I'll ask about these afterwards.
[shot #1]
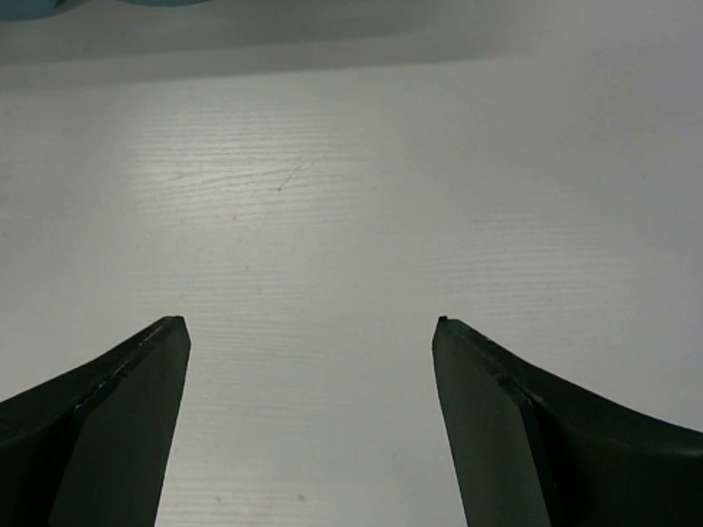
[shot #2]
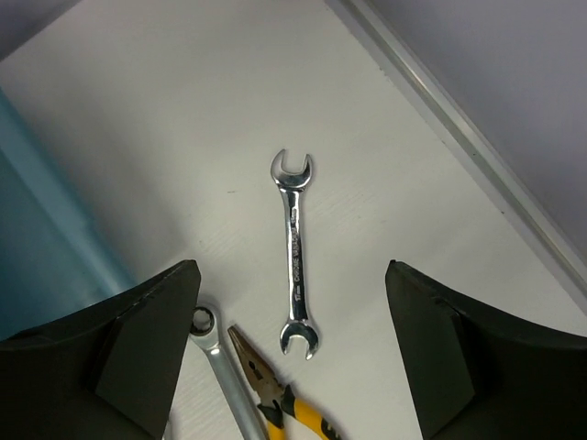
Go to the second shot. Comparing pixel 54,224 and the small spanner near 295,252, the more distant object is the small spanner near 295,252.
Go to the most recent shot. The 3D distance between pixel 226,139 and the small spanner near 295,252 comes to 0.120 meters.
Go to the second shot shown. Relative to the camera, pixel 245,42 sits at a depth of 0.336 meters.
